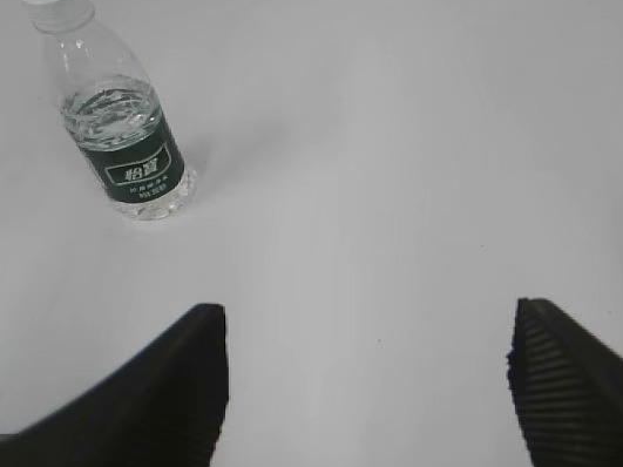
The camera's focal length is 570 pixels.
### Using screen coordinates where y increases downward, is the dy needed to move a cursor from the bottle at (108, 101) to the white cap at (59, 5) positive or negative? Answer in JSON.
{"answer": "negative"}

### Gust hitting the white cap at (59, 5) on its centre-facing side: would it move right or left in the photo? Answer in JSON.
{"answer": "left"}

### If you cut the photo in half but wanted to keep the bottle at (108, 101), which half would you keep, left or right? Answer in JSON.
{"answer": "left"}

